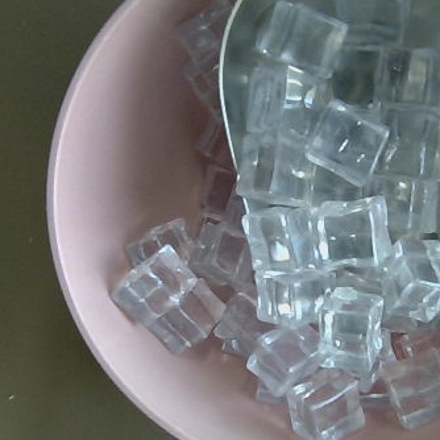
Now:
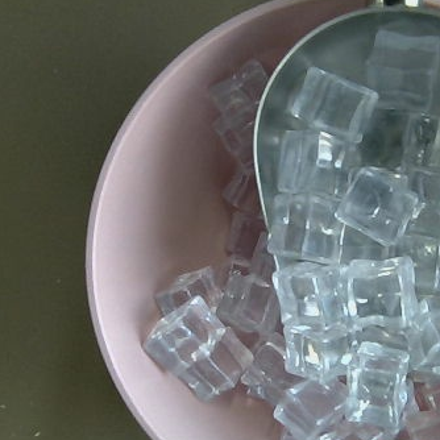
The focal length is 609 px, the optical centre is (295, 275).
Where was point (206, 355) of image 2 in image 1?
[176, 304]
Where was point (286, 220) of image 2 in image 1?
[255, 162]
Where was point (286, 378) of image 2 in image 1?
[260, 329]
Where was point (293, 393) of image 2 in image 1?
[266, 343]
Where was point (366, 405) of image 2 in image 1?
[340, 351]
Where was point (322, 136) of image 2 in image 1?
[290, 70]
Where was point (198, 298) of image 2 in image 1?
[167, 246]
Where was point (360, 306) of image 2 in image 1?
[331, 248]
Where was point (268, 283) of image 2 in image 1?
[240, 231]
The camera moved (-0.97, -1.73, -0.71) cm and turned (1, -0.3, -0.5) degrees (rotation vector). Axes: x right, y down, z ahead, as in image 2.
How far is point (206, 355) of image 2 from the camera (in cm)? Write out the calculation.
In image 1: (176, 304)
Lens distortion: small
Corrected for the turn = (176, 304) rotated by (-1, 0.3, 0.5) degrees = (179, 314)
Shift in y = 314 - 355 = -41 px
Pixels from centre = 314 - 275 = 39 px
Depth = (focal length * move down - pixels from centre * move ahead) / shift = (609 * (-1.73) - 39 * (-0.71)) / (-41) = (-1053.57 - (-27.69)) / (-41) = -1025.88 / (-41) = 25.0 cm
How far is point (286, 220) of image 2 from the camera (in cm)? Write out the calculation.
In image 1: (255, 162)
Lens distortion: small
Corrected for the turn = (255, 162) rotated by (-1, 0.3, 0.5) degrees = (259, 173)
Shift in y = 173 - 220 = -47 px
Pixels from centre = 173 - 275 = -102 px
Depth = (focal length * move down - pixels from centre * move ahead) / shift = (609 * (-1.73) - (-102) * (-0.71)) / (-47) = (-1053.57 - 72.42) / (-47) = -1125.99 / (-47) = 24.0 cm
